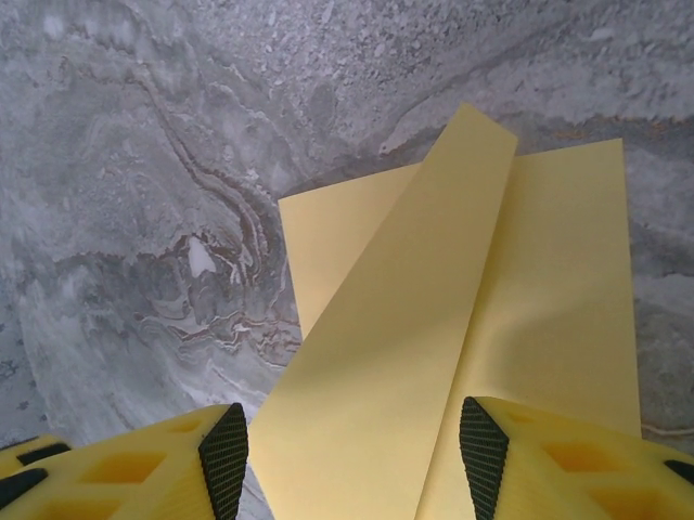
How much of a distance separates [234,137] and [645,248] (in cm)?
12.6

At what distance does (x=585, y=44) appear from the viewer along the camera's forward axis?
7.4 cm

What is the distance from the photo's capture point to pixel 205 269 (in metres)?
0.183

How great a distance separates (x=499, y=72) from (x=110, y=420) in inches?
15.19

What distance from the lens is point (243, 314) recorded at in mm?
170

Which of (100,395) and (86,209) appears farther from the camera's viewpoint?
(100,395)

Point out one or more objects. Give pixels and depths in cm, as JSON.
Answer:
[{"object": "smooth marble-patterned table", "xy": [130, 164], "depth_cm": 21.2}]

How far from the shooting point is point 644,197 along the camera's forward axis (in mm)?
73

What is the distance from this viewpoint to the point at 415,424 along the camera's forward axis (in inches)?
4.41

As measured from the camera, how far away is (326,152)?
121mm

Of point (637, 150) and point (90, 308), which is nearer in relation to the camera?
point (637, 150)

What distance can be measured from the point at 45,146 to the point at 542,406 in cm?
35.6

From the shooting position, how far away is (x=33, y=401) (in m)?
0.592

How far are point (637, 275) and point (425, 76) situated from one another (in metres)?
0.060

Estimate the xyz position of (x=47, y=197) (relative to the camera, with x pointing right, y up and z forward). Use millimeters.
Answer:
(-236, 49, 329)

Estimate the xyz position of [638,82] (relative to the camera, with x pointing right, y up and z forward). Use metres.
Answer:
(0.049, 0.030, 0.071)

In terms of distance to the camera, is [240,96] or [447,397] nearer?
[447,397]

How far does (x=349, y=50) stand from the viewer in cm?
10.8
